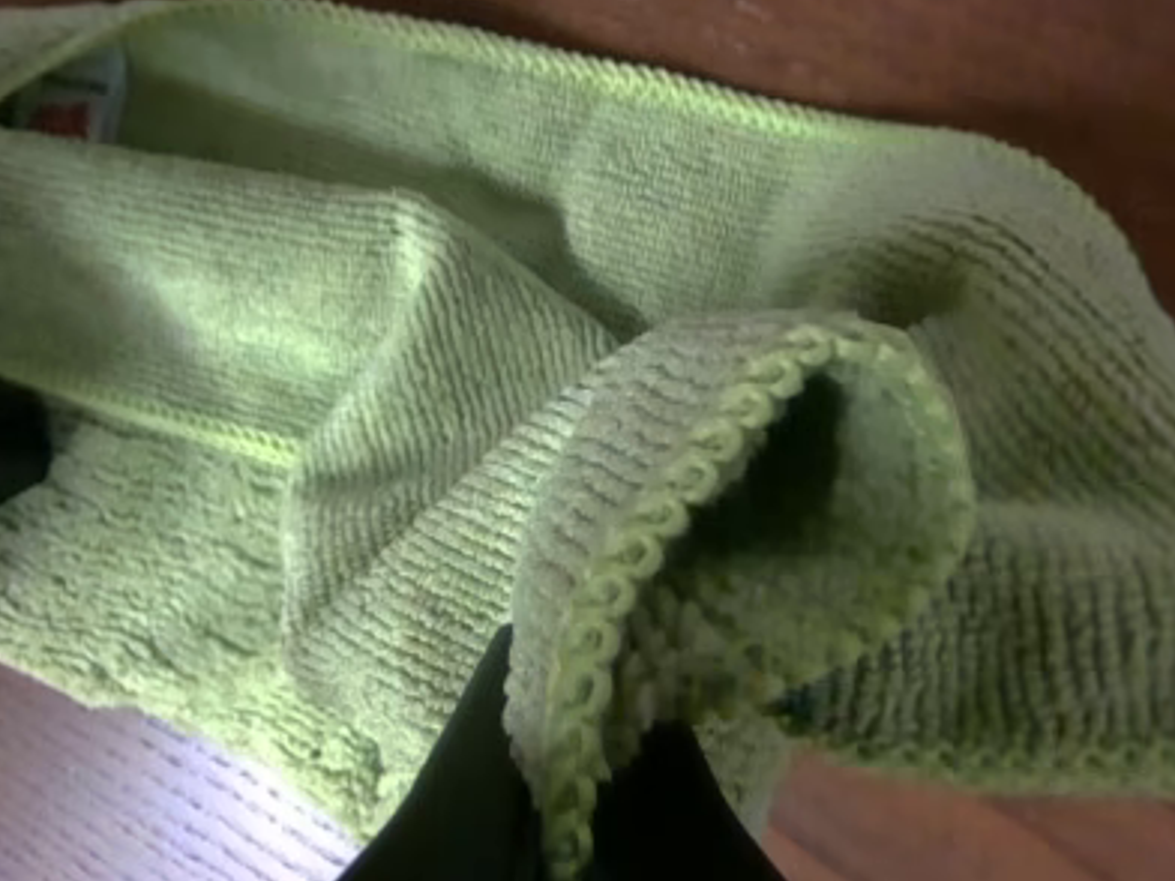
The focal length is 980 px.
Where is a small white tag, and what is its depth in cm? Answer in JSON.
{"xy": [67, 106], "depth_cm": 17.9}
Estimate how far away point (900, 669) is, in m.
0.101
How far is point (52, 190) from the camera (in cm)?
16.7
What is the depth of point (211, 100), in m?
0.180
